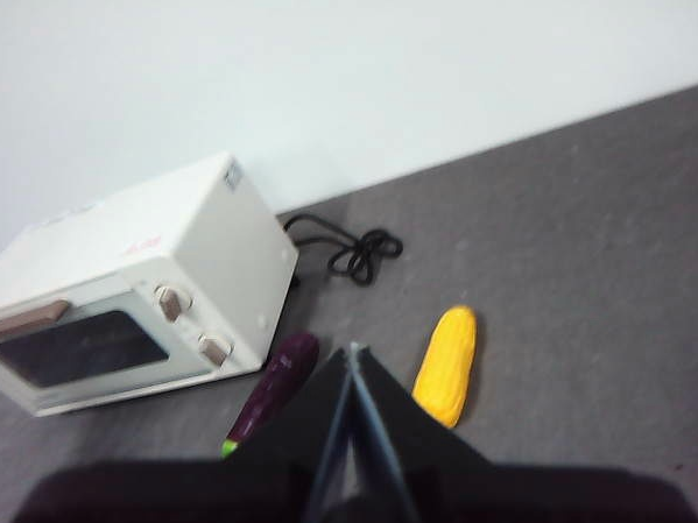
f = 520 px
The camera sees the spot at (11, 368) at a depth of 0.645 m.
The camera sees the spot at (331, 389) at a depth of 0.103 m.
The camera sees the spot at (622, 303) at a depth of 0.478 m.
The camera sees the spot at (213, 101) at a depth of 0.800 m.
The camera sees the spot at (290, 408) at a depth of 0.096 m.
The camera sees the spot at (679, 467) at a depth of 0.358 m.
